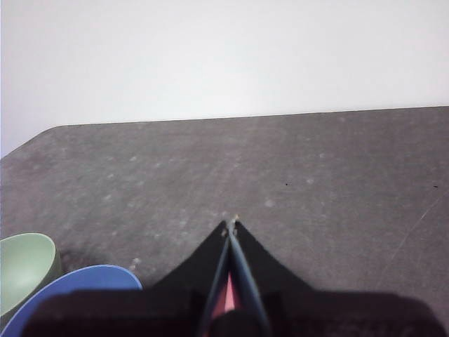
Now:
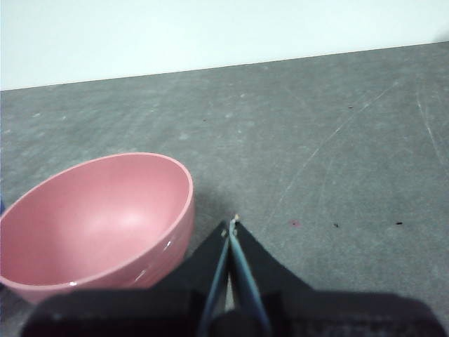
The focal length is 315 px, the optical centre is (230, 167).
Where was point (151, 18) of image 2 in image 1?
[234, 70]
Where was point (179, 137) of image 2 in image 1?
[265, 204]
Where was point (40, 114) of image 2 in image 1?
[136, 157]
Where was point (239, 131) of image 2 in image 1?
[322, 203]
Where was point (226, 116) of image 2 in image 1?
[308, 182]
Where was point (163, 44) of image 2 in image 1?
[243, 92]
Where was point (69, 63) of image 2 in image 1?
[156, 104]
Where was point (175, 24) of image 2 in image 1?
[256, 75]
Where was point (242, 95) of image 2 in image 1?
[321, 155]
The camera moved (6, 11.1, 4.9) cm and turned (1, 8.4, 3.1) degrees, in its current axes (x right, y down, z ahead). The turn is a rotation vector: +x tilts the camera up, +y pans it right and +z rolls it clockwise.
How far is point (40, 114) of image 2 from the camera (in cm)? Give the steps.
Match in image 1: (136, 157)
Lens distortion: small
Without the rotation = (136, 157) rotated by (-1, -8.4, -3.1) degrees = (83, 169)
Disparity in y = 169 − 114 = 55 px
Pixels from centre = 169 − 167 = 2 px
Depth = (focal length × move down − pixels from centre × move ahead) ÷ disparity = (315 × 11.1 − 2 × 4.9) ÷ 55 = (3496.5 − 9.8) ÷ 55 = 3486.7 ÷ 55 = 63.4 cm
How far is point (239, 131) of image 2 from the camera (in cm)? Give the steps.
Match in image 1: (322, 203)
Lens distortion: small
Without the rotation = (322, 203) rotated by (-1, -8.4, -3.1) degrees = (276, 204)
Disparity in y = 204 − 131 = 73 px
Pixels from centre = 204 − 167 = 37 px
Depth = (focal length × move down − pixels from centre × move ahead) ÷ disparity = (315 × 11.1 − 37 × 4.9) ÷ 73 = (3496.5 − 181.3) ÷ 73 = 3315.2 ÷ 73 = 45.4 cm
